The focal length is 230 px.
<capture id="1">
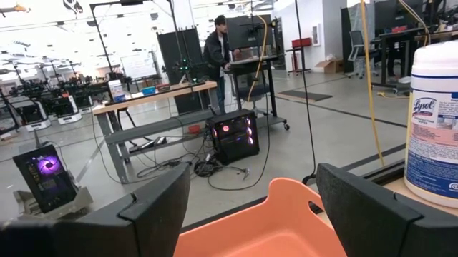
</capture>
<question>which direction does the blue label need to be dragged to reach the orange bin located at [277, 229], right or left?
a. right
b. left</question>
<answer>b.</answer>
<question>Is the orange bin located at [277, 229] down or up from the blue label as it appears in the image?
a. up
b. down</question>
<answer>b.</answer>
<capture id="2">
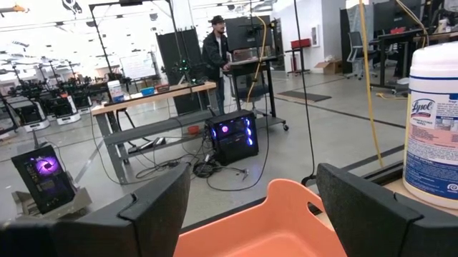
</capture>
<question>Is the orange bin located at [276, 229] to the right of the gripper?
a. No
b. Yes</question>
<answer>b.</answer>
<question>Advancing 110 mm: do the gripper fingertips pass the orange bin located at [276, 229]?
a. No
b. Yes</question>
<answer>a.</answer>
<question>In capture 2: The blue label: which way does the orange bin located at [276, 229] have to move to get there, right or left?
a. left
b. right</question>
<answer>b.</answer>
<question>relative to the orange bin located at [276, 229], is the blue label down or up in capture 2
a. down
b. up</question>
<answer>b.</answer>
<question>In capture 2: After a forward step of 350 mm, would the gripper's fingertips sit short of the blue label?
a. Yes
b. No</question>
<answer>b.</answer>
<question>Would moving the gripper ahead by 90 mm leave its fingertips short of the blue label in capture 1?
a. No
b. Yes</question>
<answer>b.</answer>
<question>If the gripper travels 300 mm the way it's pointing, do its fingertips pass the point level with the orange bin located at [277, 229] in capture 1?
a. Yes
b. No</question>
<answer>a.</answer>
